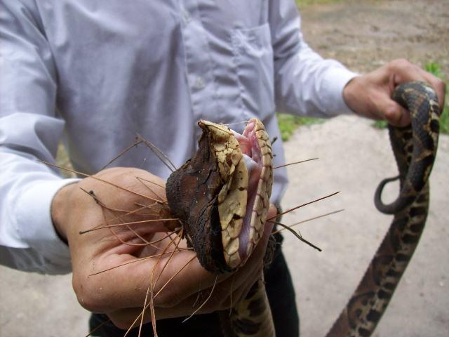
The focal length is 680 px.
> Edge to edge, how wide is the shirt cuff seen at 42,221?
~7.0 cm.
> If I'm looking through this camera, how far away is the shirt cuff seen at 42,221?
~55.9 cm.
